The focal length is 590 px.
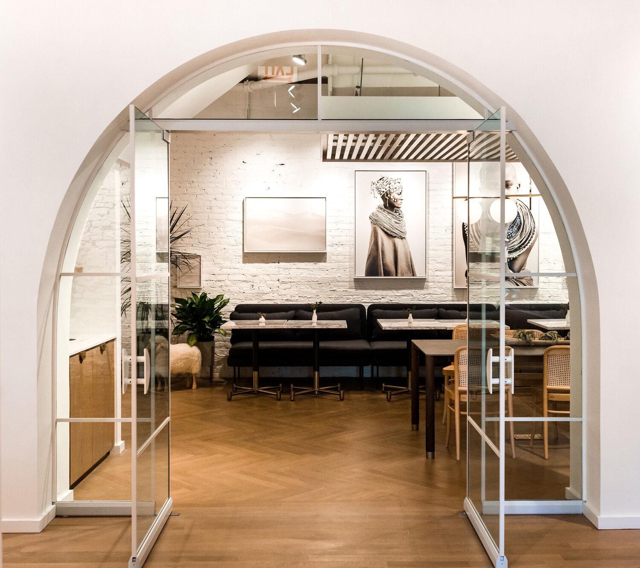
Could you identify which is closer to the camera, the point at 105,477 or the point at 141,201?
the point at 141,201

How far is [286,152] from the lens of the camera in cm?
878

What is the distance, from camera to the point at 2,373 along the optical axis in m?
3.53

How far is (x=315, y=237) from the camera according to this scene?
346 inches

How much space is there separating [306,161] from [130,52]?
539 cm

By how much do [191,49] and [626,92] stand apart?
2.61 meters

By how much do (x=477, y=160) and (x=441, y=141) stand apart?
5.16 feet

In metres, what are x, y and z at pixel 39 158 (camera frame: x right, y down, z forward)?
(-1.67, -0.75, 3.53)

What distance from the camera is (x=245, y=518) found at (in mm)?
3779

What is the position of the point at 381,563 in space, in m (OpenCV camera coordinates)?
(0.33, 1.51, 3.19)

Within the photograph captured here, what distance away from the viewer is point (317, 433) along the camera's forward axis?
227 inches

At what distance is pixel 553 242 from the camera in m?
3.79

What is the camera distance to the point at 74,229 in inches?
153

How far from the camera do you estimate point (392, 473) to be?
462 centimetres

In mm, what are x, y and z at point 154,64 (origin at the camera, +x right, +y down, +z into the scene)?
(-980, -1302, 3500)

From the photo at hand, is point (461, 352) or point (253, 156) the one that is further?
point (253, 156)

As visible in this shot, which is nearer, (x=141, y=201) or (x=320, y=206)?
(x=141, y=201)

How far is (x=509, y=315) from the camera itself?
3.64 m

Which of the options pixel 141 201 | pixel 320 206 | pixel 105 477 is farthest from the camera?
pixel 320 206

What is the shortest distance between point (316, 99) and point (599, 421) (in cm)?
266

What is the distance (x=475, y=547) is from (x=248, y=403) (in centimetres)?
410

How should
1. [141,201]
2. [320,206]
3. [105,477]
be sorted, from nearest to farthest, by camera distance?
1. [141,201]
2. [105,477]
3. [320,206]

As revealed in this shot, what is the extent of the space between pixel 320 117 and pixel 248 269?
525 centimetres
